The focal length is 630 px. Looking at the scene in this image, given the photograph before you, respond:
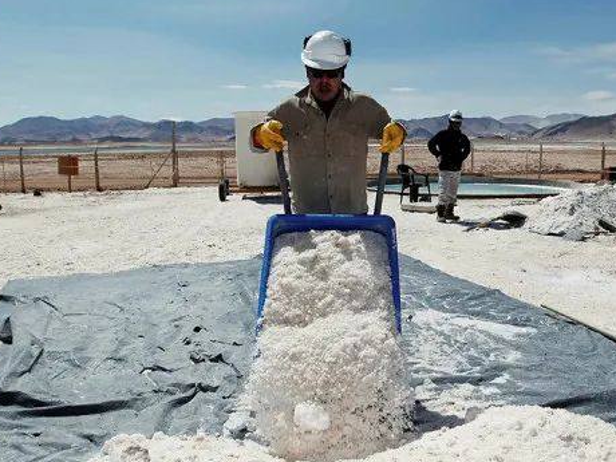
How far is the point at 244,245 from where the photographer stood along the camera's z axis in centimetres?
853

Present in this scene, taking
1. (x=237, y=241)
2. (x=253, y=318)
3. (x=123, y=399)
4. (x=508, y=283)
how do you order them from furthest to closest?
(x=237, y=241) → (x=508, y=283) → (x=253, y=318) → (x=123, y=399)

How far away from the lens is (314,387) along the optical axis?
287 cm

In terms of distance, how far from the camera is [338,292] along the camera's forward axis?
10.5 ft

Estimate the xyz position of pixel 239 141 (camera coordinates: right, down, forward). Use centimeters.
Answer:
(-156, -203, 1420)

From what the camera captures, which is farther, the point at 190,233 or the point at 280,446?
the point at 190,233

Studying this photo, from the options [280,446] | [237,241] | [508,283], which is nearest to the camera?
[280,446]

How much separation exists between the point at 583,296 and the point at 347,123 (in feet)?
11.9

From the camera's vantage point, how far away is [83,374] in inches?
155

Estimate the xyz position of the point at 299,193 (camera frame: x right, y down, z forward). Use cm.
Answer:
(-5, -23, 382)

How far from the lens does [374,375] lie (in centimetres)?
288

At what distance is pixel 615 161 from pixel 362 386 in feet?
122

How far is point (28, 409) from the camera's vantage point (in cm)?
345

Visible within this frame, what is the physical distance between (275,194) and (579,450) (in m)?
12.3

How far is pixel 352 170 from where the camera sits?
12.2 ft

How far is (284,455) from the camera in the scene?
9.20 feet

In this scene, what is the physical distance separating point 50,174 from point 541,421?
28.4 m

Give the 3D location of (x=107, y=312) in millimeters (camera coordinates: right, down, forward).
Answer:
(-1624, 663, 5116)

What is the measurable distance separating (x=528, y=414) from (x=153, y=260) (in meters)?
5.83

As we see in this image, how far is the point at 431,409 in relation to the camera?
11.3 ft

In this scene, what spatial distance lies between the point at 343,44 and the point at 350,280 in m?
1.27

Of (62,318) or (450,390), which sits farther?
(62,318)

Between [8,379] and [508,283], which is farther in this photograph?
[508,283]
